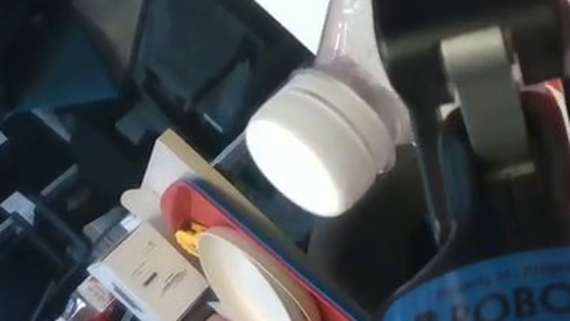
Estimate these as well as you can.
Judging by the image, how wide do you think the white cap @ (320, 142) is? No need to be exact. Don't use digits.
Three centimetres.
